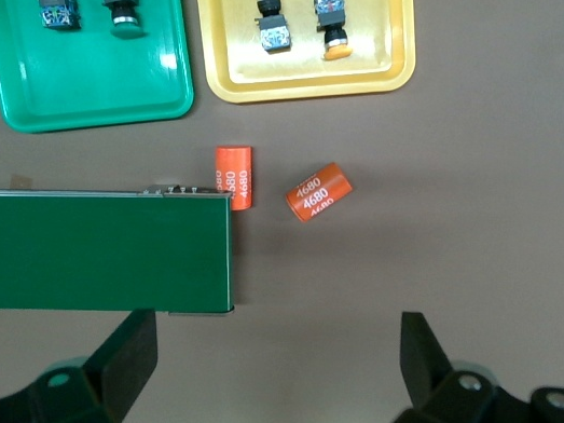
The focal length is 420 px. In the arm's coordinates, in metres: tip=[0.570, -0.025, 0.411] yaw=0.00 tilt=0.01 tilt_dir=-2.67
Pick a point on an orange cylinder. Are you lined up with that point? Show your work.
Orange cylinder: at (327, 185)
Going straight down, the gripper lands at: (302, 177)
Offset right in the picture ≈ 0.033 m
Offset up in the picture ≈ -0.006 m
Picture right, in the arm's axes = (cos(yaw), sin(yaw)) = (cos(0.00), sin(0.00)) = (1.000, 0.000)
Picture up, in the arm's axes = (-sin(yaw), cos(yaw)) = (0.000, 1.000)
Move = offset right × picture right + offset up × picture up = 0.033 × (1.000, 0.000) + (-0.006) × (0.000, 1.000) = (0.033, -0.006) m
Goal = tip + move = (0.570, -0.025) + (0.033, -0.006) = (0.603, -0.031) m
Length of the move = √(0.033² + (-0.006)²) = 0.034 m
Lined up (within 0.02 m)? 0.034 ≥ 0.02, so no
